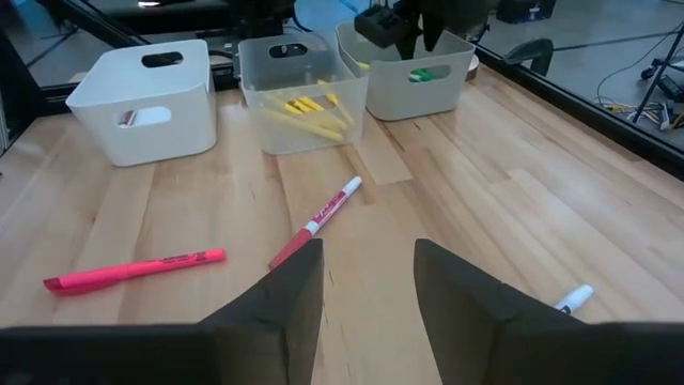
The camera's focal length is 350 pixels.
Operator: Which way is the red-and-white marker seen at (338, 201), left or right of the gripper jaws?
Robot: Left.
Operator: Which way is the yellow marker seen at (291, 121), left or right of the gripper jaws?
Robot: Left.
Operator: How far must I push the gripper forward so the fingertips line up with the red-and-white marker seen at (338, 201)?
Robot: Approx. 0.208 m.
Operator: Quick one: depth of the yellow marker seen at (291, 121)?
Robot: Approx. 0.382 m.
